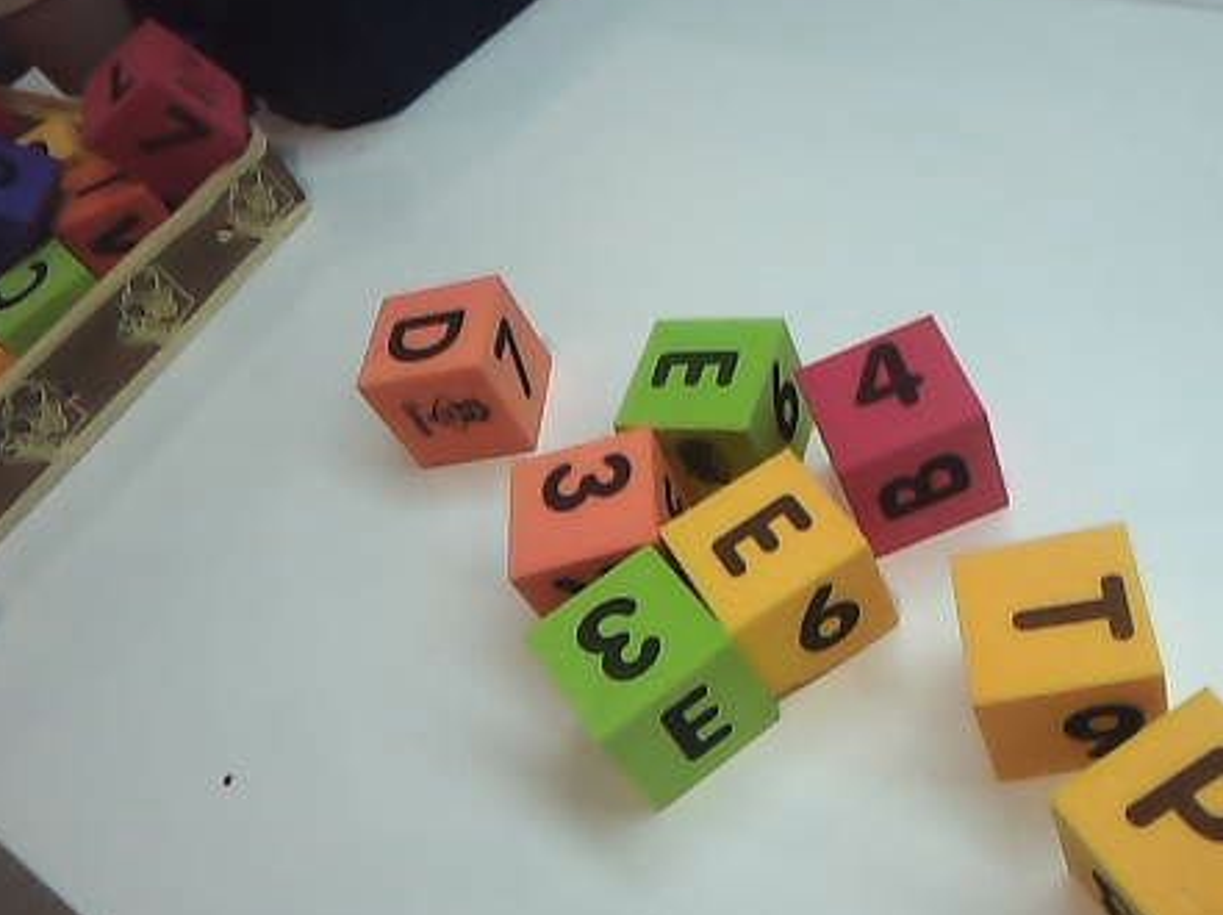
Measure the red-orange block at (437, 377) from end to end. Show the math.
Real size ~ 7.7 cm
Endpoints: (363, 393), (547, 354)
Size in the image = sqrt((547 - 363)**2 + (393 - 354)**2) = 188 px
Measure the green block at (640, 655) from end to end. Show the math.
Real size ~ 7.0 cm
Endpoints: (590, 584), (718, 766)
Size in the image = sqrt((718 - 590)**2 + (766 - 584)**2) = 223 px
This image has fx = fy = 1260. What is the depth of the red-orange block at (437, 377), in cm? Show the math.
Depth = focal length * real size / size in the image = 1260 * 7.7 / 188 = 51.6 cm
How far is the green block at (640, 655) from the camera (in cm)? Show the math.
Depth = focal length * real size / size in the image = 1260 * 7.0 / 223 = 39.6 cm
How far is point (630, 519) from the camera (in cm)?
40.5
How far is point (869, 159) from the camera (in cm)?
55.7
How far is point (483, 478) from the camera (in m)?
0.507
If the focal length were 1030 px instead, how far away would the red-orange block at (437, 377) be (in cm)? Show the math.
Depth = focal length * real size / size in the image = 1030 * 7.7 / 188 = 42.2 cm
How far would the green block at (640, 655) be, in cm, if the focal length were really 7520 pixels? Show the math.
Depth = focal length * real size / size in the image = 7520 * 7.0 / 223 = 236.1 cm
